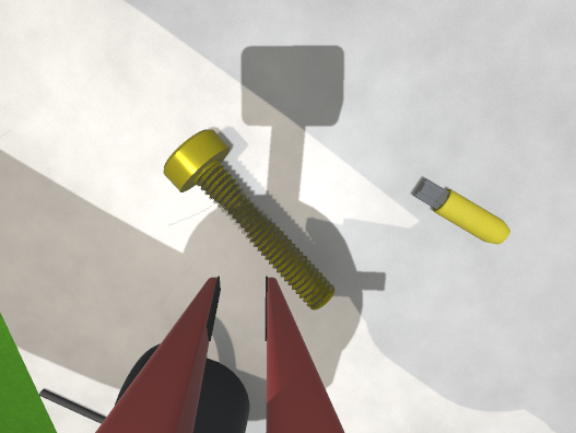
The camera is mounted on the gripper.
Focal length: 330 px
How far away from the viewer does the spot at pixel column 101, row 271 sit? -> Looks like 22.2 cm.
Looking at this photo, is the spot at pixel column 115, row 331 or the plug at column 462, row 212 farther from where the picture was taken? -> It's the spot at pixel column 115, row 331.
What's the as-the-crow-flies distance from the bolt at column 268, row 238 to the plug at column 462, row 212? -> Looks like 11.1 cm.
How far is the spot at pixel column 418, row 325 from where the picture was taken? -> Around 21.9 cm.
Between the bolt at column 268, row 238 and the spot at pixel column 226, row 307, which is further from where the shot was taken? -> The spot at pixel column 226, row 307 is the more distant one.
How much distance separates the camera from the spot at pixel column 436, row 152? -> 19.9 cm.
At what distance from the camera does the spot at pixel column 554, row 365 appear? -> It's 21.9 cm away.
